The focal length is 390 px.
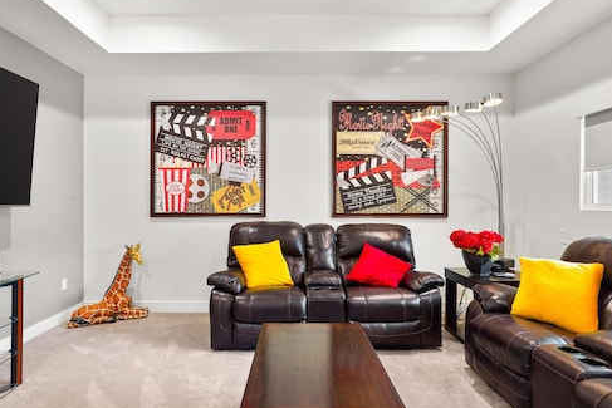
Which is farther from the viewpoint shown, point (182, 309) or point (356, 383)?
point (182, 309)

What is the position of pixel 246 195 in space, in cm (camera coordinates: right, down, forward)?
(-65, -10, 427)

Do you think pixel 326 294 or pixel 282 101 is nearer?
pixel 326 294

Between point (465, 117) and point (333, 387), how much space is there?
3628 millimetres

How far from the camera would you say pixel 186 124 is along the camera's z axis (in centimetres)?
425

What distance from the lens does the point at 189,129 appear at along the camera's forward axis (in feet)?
13.9

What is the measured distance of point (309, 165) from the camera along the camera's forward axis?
170 inches

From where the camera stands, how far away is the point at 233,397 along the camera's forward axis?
243 centimetres

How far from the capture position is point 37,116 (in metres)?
3.25

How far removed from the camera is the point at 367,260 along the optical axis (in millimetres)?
3624

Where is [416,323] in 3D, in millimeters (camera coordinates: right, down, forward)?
(903, 977, 3213)

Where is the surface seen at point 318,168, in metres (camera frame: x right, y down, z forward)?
(0.14, -0.39, 4.33)

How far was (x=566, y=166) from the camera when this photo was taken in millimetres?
3541

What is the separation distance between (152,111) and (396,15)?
2.71 meters

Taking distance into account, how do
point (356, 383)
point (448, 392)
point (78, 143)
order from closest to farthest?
point (356, 383) → point (448, 392) → point (78, 143)

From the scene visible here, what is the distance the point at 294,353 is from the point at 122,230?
3.03m

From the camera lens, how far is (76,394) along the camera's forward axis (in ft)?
7.98

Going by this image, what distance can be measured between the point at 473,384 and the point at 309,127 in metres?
2.87

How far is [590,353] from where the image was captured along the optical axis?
1894mm

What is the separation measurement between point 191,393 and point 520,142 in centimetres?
398

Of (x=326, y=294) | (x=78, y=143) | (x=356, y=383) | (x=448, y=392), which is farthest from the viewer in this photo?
(x=78, y=143)

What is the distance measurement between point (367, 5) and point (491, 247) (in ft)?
7.75
